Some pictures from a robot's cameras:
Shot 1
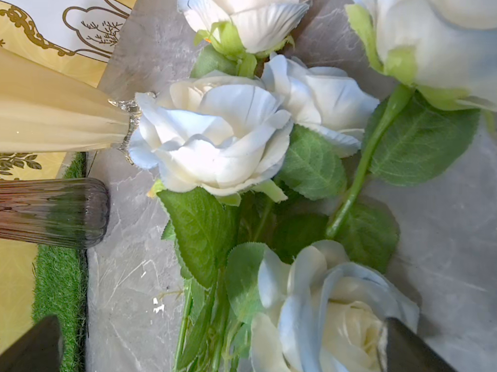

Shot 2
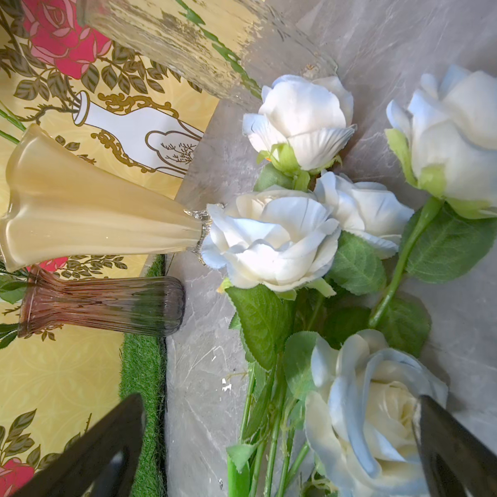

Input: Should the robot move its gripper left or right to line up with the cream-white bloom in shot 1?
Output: Right.
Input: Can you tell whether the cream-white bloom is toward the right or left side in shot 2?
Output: Right.
